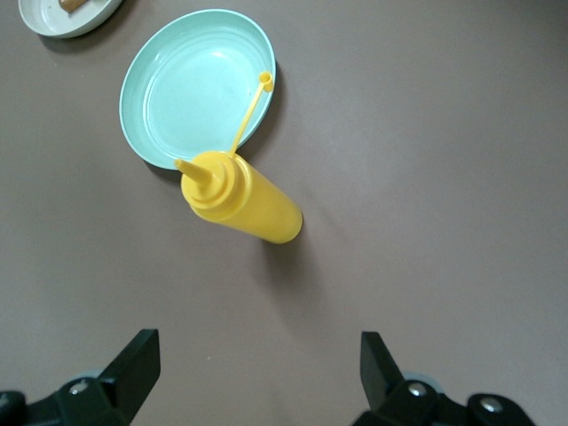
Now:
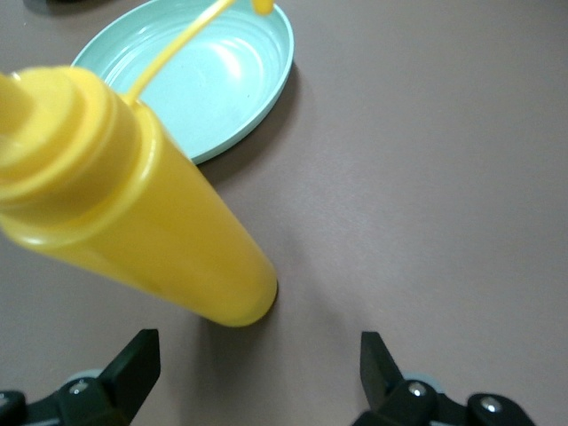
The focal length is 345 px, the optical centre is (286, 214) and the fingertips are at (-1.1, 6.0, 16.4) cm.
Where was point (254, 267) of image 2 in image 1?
[290, 208]
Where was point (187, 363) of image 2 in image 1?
[262, 266]
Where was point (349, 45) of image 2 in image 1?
[310, 37]
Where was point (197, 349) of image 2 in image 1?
[265, 258]
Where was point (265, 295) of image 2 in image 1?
[298, 223]
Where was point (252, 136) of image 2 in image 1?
[261, 122]
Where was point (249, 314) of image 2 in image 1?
[290, 235]
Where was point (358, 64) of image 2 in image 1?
[320, 51]
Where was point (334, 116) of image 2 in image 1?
[312, 97]
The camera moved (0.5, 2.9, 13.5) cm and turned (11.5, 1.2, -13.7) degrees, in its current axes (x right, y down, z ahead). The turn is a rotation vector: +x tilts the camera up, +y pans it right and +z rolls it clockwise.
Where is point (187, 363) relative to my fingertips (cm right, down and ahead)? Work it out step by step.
Match in image 1: (262, 266)
Lens distortion: small
With the camera's turn undone = (262, 266) rotated by (-11.5, -1.2, 13.7) degrees = (233, 331)
Disparity in x = 233 - 187 = 46 px
Pixels from centre = 233 - 286 = -53 px
Depth = (focal length * move right - pixels from centre * move ahead) / disparity = (345 * 0.5 - (-53) * 13.5) / 46 = (172.5 - (-715.5)) / 46 = 888 / 46 = 19.3 cm
Right of the camera = (x - centre x) * depth / focal length = (187 - 286) * 19.3 / 345 = -5.5 cm
Down from the camera = (y - centre y) * depth / focal length = (363 - 214) * 19.3 / 345 = 8.3 cm
From the fingertips = (right, down, depth) - fingertips = (-5.5, 8.3, 19.3) - (-1.1, 6.0, 16.4) = (-4.4, 2.3, 2.9) cm
Is that point where the fingertips would close? no
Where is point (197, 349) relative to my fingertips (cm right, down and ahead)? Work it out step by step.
Match in image 1: (265, 258)
Lens distortion: small
With the camera's turn undone = (265, 258) rotated by (-11.5, -1.2, 13.7) degrees = (238, 323)
Disparity in x = 238 - 197 = 41 px
Pixels from centre = 238 - 286 = -48 px
Depth = (focal length * move right - pixels from centre * move ahead) / disparity = (345 * 0.5 - (-48) * 13.5) / 41 = (172.5 - (-648)) / 41 = 820.5 / 41 = 20.0 cm
Right of the camera = (x - centre x) * depth / focal length = (197 - 286) * 20.0 / 345 = -5.2 cm
Down from the camera = (y - centre y) * depth / focal length = (349 - 214) * 20.0 / 345 = 7.8 cm
From the fingertips = (right, down, depth) - fingertips = (-5.2, 7.8, 20.0) - (-1.1, 6.0, 16.4) = (-4.1, 1.8, 3.6) cm
Is that point where the fingertips would close? no
